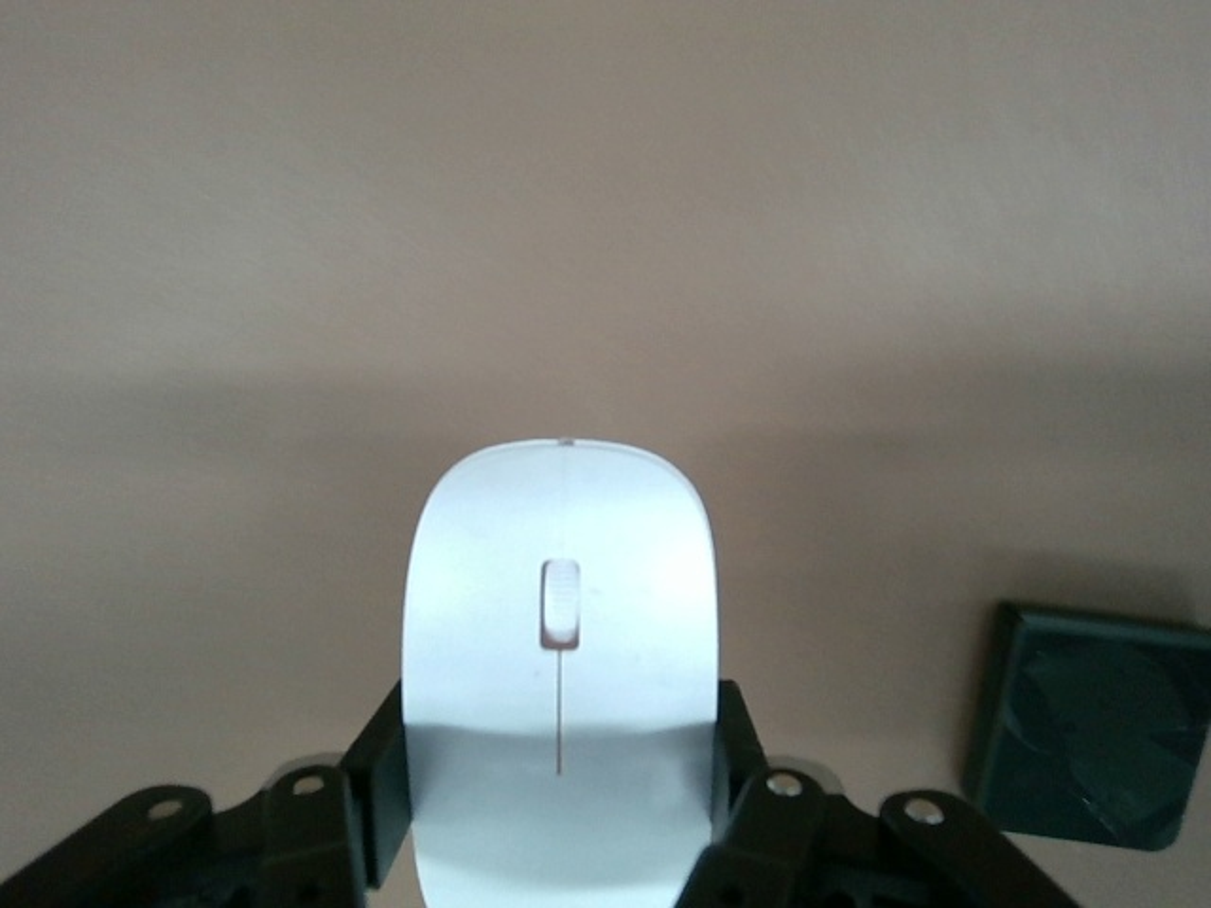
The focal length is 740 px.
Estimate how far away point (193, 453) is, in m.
0.269
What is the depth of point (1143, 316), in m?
0.240
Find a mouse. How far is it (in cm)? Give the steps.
Pixel: (561, 663)
Opposite edges: (402, 673), (716, 673)
Span in the image = 716 - 402 = 314 px
Physical span ~ 5.7 cm
Depth = focal length * physical span / span in the image = 740 * 5.7 / 314 = 13.4 cm
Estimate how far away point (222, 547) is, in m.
0.275
